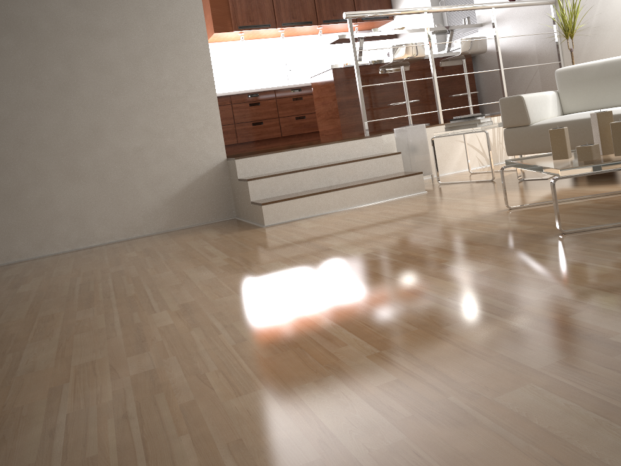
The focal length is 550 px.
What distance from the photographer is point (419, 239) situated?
2451 millimetres

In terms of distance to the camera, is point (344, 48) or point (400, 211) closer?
point (400, 211)

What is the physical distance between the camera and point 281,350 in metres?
1.45

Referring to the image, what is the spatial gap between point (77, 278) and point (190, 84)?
1.76 metres

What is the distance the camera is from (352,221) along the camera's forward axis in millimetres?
3209

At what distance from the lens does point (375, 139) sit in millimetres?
4291

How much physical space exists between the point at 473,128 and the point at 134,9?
2597 mm

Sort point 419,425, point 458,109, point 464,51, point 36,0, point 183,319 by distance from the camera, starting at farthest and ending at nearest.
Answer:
point 458,109 > point 464,51 > point 36,0 > point 183,319 > point 419,425

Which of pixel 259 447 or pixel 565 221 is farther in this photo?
pixel 565 221

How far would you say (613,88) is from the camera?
3.63 meters

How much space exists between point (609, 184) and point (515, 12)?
11.1ft

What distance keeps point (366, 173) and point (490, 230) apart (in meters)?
1.71

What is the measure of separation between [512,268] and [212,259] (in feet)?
4.77

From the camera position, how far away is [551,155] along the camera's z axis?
8.64ft

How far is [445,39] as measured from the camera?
706 centimetres

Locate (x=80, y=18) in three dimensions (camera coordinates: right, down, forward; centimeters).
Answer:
(-159, -146, 364)

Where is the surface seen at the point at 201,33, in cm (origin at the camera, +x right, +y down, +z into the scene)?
(-81, -147, 395)

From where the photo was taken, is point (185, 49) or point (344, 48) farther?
point (344, 48)

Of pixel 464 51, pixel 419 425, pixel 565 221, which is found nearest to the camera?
pixel 419 425

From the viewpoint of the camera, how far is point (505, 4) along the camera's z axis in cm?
494

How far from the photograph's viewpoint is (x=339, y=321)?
62.6 inches

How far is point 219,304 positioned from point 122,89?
8.01 feet

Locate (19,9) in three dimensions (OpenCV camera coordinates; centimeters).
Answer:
(-194, -147, 350)
